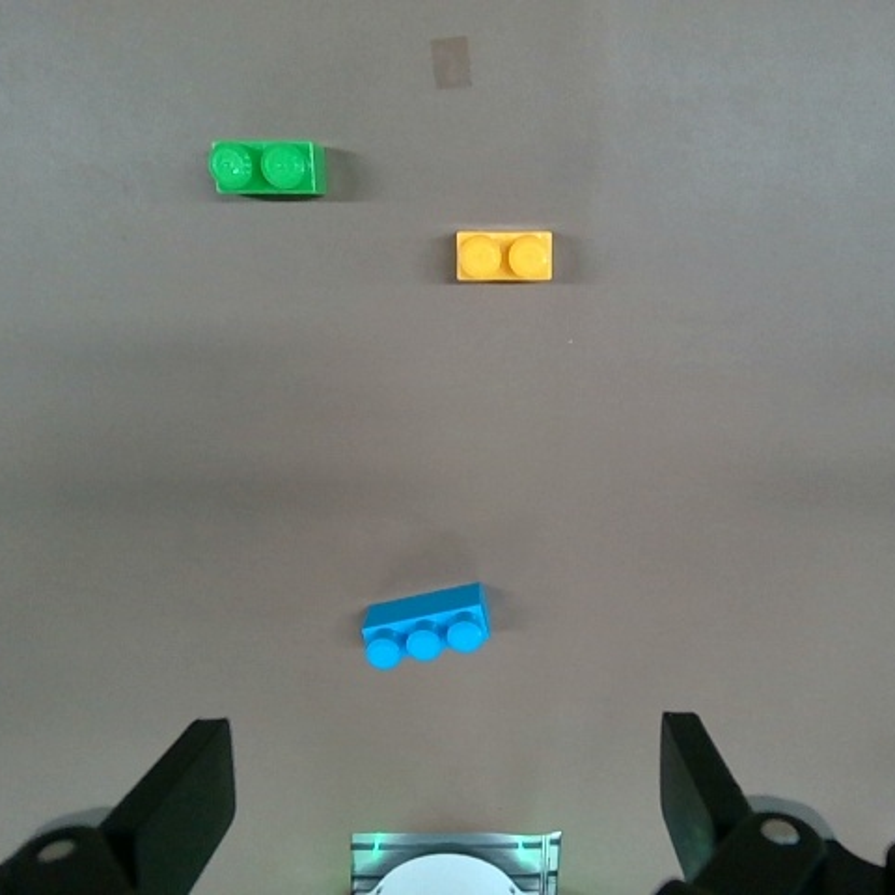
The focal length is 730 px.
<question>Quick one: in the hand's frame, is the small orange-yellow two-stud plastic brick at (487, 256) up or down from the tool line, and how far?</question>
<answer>16 cm up</answer>
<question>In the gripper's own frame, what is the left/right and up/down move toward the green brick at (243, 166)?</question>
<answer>15 cm left / 21 cm up</answer>
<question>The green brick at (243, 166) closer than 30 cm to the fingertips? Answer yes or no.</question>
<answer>No</answer>
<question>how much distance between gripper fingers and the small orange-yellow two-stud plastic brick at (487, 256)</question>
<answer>roughly 36 cm</answer>
